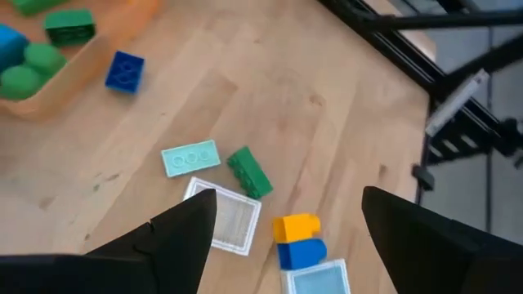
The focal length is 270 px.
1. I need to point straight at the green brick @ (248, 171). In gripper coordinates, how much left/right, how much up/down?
Left 0.029 meters; down 0.078 meters
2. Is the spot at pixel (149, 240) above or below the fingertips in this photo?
Below
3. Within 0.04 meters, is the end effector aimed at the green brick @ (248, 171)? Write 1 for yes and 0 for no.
0
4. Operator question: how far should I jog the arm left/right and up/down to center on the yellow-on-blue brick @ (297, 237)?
Right 0.030 meters; down 0.153 meters
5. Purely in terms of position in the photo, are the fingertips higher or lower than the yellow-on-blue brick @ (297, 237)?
Higher
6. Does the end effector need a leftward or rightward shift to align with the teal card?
Left
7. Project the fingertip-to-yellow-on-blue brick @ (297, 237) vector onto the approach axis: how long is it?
0.168 meters
